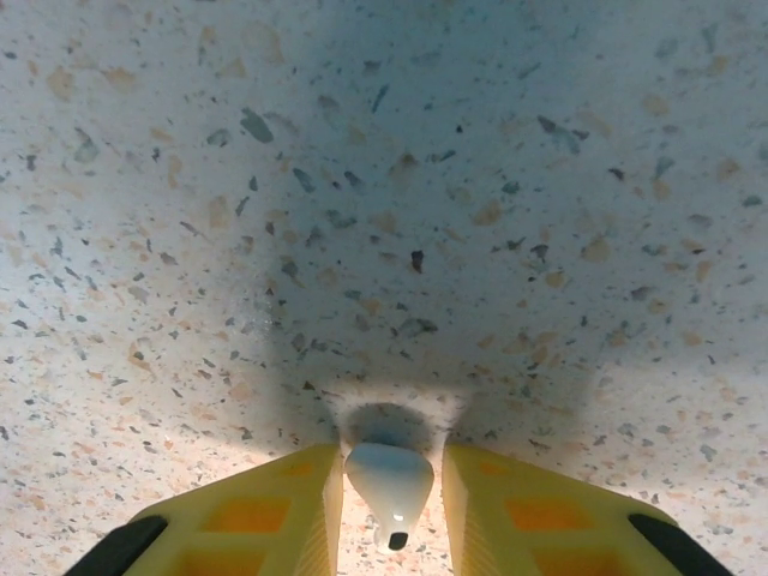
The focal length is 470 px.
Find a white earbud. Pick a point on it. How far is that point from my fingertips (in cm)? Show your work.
Where the fingertips would meet: pixel (392, 467), depth ≈ 9.3 cm
White earbud: pixel (393, 477), depth ≈ 8.1 cm
Forward = object depth - fingertip depth = 8.1 - 9.3 = -1.2 cm
Right of the fingertips ≈ 0.0 cm
Down from the fingertips ≈ -0.3 cm
Straight-line distance = √(forward² + right² + down²) = √((-1.2)² + 0.0² + (-0.3)²) = 1.2 cm
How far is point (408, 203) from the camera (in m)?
0.067
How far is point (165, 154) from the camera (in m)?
0.068
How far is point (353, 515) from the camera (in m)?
0.103
